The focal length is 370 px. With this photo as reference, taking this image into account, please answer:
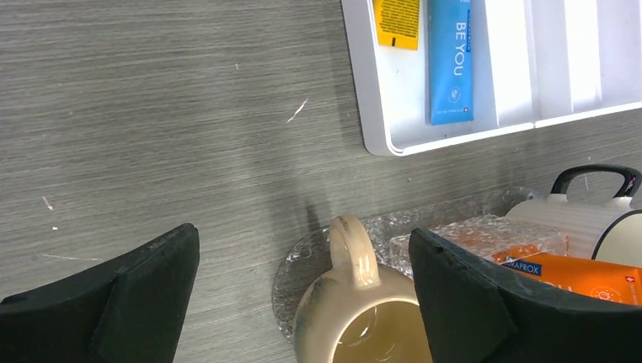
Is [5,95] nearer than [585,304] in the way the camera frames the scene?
No

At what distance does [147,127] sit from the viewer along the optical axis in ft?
0.84

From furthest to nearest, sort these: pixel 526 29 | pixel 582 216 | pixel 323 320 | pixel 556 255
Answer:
pixel 526 29, pixel 582 216, pixel 556 255, pixel 323 320

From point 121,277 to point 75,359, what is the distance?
0.02m

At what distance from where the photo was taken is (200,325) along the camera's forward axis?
10.82 inches

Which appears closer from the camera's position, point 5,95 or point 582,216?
point 5,95

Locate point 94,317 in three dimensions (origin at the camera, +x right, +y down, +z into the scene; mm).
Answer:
(-48, 29, 75)

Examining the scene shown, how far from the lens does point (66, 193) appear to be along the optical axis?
0.24 meters

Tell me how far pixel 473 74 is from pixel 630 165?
0.24 m

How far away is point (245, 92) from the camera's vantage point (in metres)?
0.27

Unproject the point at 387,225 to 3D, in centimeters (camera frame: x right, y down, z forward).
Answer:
(5.7, 3.8, 31.7)

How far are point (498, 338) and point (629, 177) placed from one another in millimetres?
274

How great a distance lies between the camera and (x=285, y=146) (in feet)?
0.94

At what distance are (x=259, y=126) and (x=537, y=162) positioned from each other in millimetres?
273

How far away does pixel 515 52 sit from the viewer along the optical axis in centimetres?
34.1

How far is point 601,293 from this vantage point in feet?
0.70

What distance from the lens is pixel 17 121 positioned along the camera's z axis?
0.23 metres

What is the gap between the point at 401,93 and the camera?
0.31 meters

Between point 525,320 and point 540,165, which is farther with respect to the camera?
point 540,165

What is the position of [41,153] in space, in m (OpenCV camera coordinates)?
(-0.187, -0.019, 0.236)

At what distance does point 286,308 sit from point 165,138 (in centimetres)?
16.3

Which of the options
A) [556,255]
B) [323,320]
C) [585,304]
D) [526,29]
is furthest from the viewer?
[526,29]

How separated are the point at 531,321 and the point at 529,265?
0.683 ft
